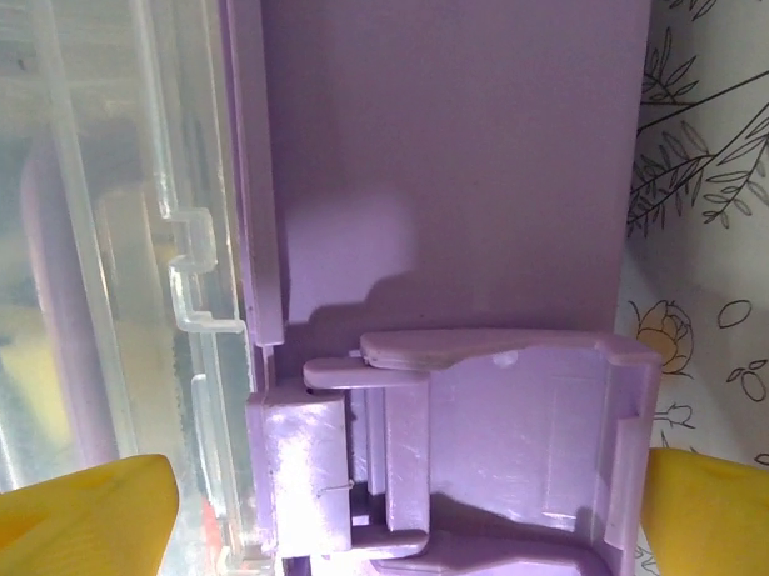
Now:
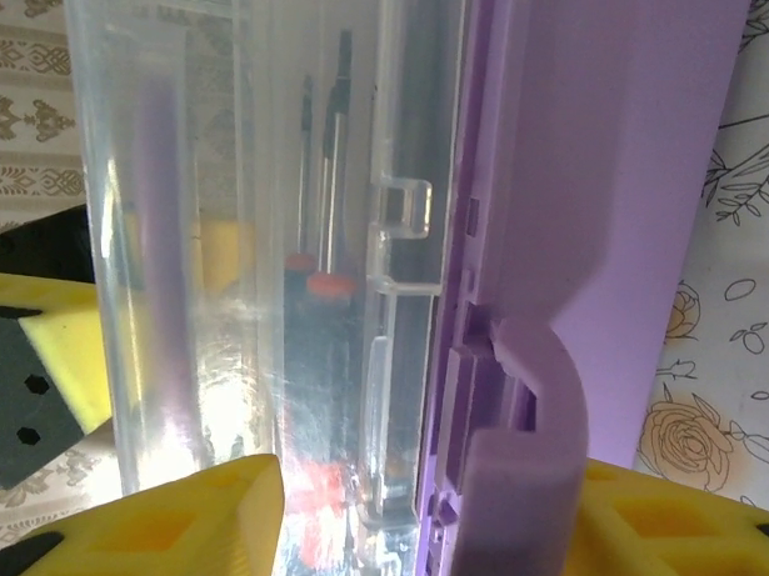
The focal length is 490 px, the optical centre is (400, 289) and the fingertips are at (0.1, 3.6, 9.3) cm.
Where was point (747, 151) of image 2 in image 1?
[731, 130]
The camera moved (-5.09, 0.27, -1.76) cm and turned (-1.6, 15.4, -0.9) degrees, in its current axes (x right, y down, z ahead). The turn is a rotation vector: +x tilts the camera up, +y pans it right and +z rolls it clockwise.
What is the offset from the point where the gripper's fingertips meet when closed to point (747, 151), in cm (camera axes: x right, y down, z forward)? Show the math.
Same point in image 1: (731, 130)
Lens distortion: small
Without the rotation = (731, 130) rotated by (1.6, -15.4, 0.9) degrees = (569, 140)
Parallax in x = 569 - 747 = -178 px
Pixels from centre = 569 - 400 = 169 px
Depth = (focal length × move right - pixels from centre × move ahead) / parallax = (490 × (-5.09) - 169 × (-1.76)) / (-178) = (-2494.1 - (-297.44)) / (-178) = -2196.66 / (-178) = 12.3 cm
Right of the camera = (x - centre x) × depth / focal length = (747 - 400) × 12.3 / 490 = 8.7 cm
Down from the camera = (y - centre y) × depth / focal length = (151 - 289) × 12.3 / 490 = -3.5 cm
From the fingertips = (right, down, depth) - fingertips = (8.7, -3.5, 12.3) - (0.1, 3.6, 9.3) = (8.6, -7.1, 3.0) cm
Between the fingers? no
